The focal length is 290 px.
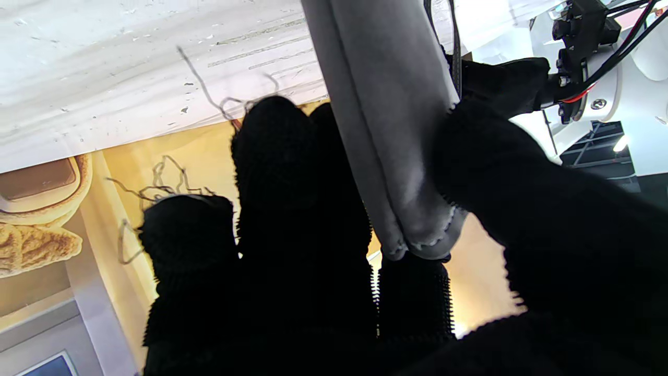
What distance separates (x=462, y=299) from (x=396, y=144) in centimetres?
90.2

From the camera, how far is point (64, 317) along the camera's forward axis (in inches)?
14.78

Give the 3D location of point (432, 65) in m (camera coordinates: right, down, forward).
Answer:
(0.028, -0.035, 0.081)

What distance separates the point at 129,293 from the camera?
419 mm

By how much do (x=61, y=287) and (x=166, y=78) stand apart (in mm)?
322

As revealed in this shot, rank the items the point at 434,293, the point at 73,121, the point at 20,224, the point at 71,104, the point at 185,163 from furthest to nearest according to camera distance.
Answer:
the point at 185,163 → the point at 20,224 → the point at 73,121 → the point at 71,104 → the point at 434,293

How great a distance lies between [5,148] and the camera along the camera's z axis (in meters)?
0.323

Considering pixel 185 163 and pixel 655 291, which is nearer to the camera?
pixel 655 291

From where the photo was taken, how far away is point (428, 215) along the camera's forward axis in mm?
87

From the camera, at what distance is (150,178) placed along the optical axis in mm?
481

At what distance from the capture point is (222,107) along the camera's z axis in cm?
48.3

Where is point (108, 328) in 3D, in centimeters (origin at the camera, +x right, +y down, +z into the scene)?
(-31.6, 19.9, 39.8)

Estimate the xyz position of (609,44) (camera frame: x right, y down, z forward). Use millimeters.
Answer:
(239, -124, 241)

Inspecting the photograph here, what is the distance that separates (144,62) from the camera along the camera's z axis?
0.270 meters

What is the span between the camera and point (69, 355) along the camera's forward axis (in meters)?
0.370

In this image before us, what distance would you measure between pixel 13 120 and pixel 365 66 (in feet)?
1.252

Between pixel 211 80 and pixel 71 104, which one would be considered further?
pixel 211 80

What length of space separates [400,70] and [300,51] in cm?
34.4

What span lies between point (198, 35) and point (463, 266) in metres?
0.902

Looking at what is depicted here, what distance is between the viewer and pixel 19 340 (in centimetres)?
34.8

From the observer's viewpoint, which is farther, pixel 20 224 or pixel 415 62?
pixel 20 224

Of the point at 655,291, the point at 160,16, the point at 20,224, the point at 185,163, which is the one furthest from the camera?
the point at 185,163

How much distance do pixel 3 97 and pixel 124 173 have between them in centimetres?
24.5
